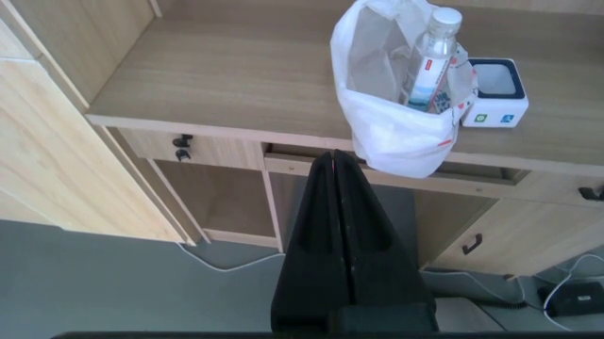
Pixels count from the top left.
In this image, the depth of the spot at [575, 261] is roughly 1.117 m.
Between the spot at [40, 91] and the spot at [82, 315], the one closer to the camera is the spot at [40, 91].
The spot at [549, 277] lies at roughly 1.094 m from the camera.
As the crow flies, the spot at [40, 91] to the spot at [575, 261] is 1.620 m.
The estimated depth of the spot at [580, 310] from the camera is 1.015 m.
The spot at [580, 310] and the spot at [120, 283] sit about 1.567 m from each other.
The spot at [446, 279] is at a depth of 1.092 m.
